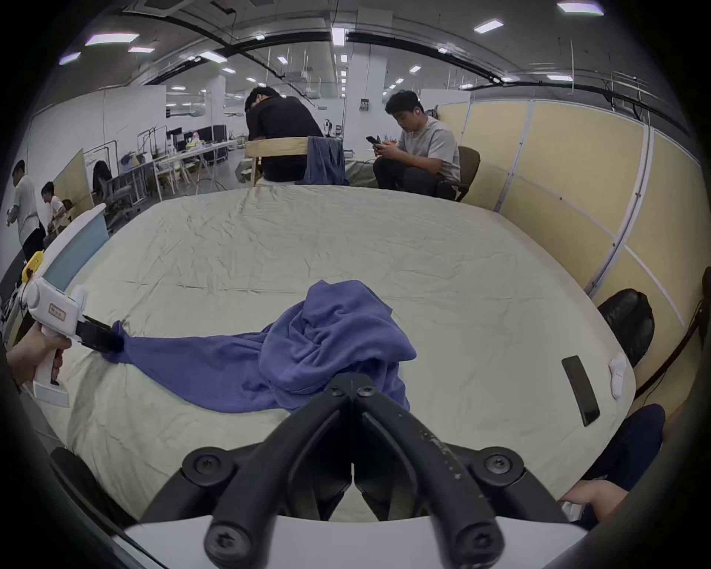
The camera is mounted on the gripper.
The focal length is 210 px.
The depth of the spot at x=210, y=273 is 38.6 cm.
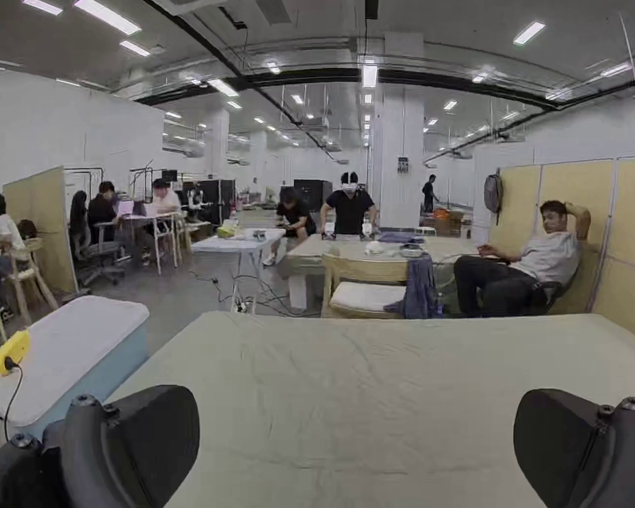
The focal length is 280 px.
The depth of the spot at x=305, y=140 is 766.4 cm.
